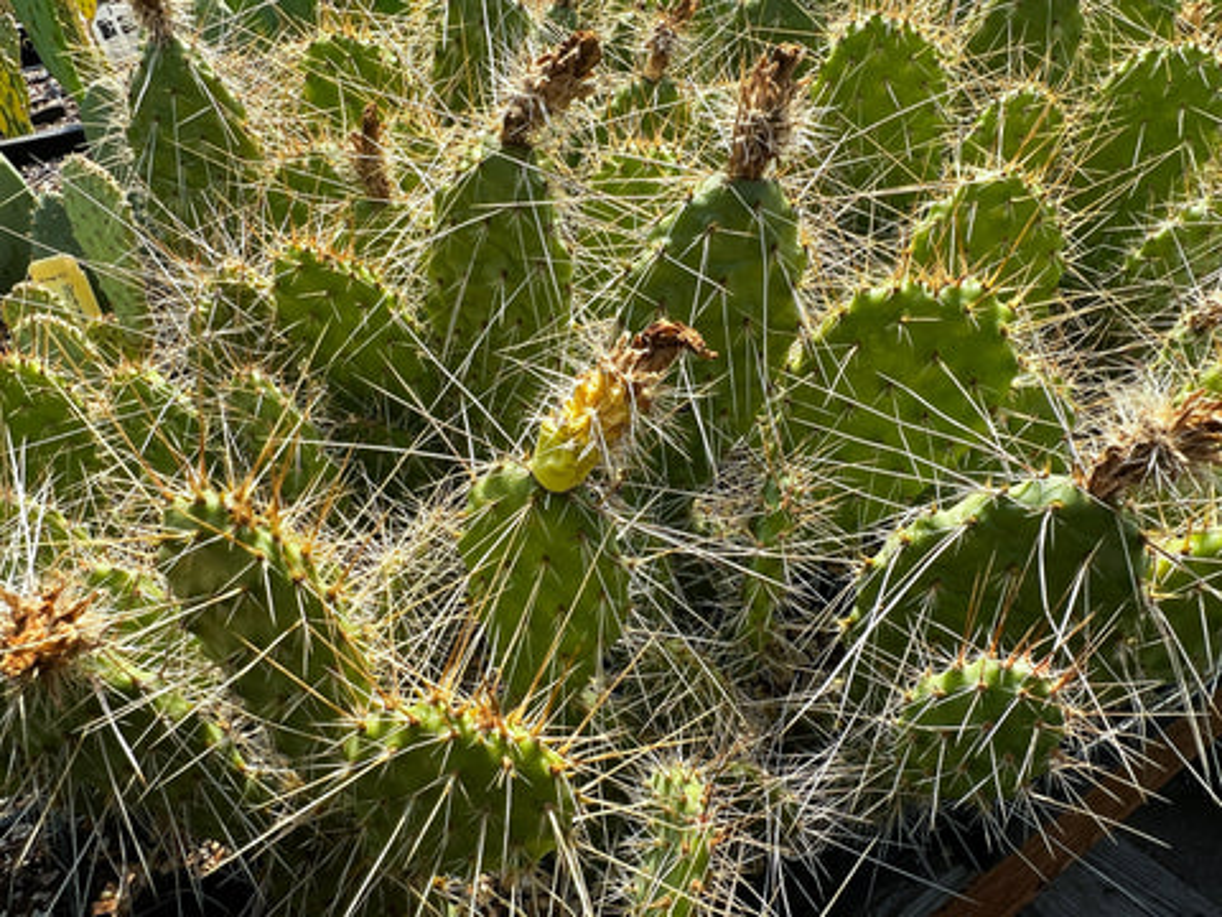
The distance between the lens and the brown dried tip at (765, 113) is 49 cm.
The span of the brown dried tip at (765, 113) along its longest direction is 4 cm.
